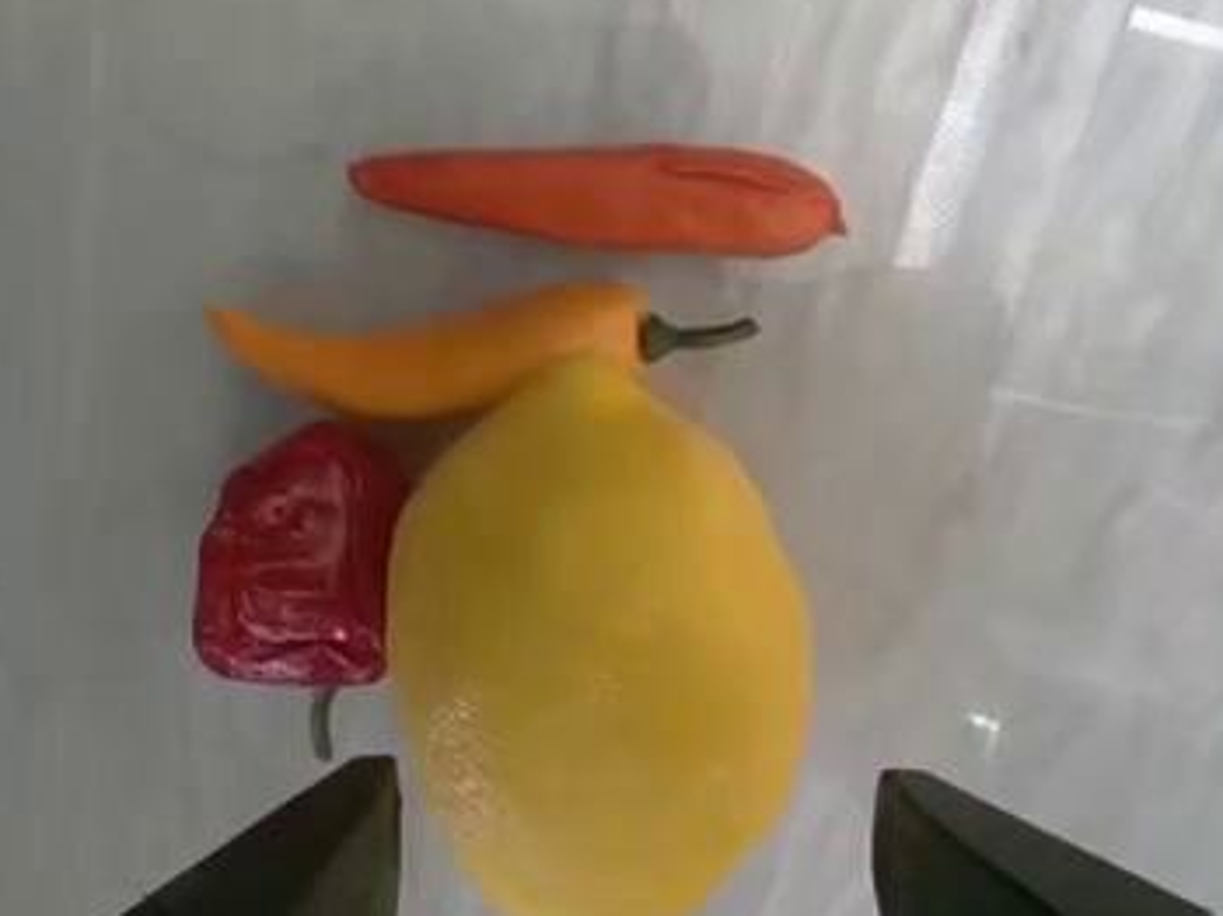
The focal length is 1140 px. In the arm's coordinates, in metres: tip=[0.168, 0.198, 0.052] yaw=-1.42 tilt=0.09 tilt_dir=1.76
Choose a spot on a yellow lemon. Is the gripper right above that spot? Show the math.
Yellow lemon: pixel (599, 659)
Going straight down, the gripper lands at: (649, 801)
Error right in the image: about -0.006 m
Error up in the image: about 0.014 m
Image right, in the arm's axes = (cos(yaw), sin(yaw)) = (cos(-1.42), sin(-1.42)) = (0.150, -0.989)
Image up, in the arm's axes = (-sin(yaw), cos(yaw)) = (0.989, 0.150)
Move = error right * image right + error up * image up = -0.006 * (0.150, -0.989) + 0.014 * (0.989, 0.150) = (0.013, 0.008) m
Target = tip + move = (0.168, 0.198) + (0.013, 0.008) = (0.181, 0.206) m
Length of the move = sqrt(0.013^2 + 0.008^2) = 0.015 m
Lined up (within 0.02 m)? 0.015 < 0.02, so yes
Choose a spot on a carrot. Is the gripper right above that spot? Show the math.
Carrot: pixel (592, 194)
Going straight down, the gripper lands at: (649, 801)
Error right in the image: about -0.009 m
Error up in the image: about 0.055 m
Image right, in the arm's axes = (cos(yaw), sin(yaw)) = (cos(-1.42), sin(-1.42)) = (0.150, -0.989)
Image up, in the arm's axes = (-sin(yaw), cos(yaw)) = (0.989, 0.150)
Move = error right * image right + error up * image up = -0.009 * (0.150, -0.989) + 0.055 * (0.989, 0.150) = (0.053, 0.017) m
Target = tip + move = (0.168, 0.198) + (0.053, 0.017) = (0.221, 0.215) m
Length of the move = sqrt(0.053^2 + 0.017^2) = 0.056 m
Lined up (within 0.02 m)? 0.056 >= 0.02, so no
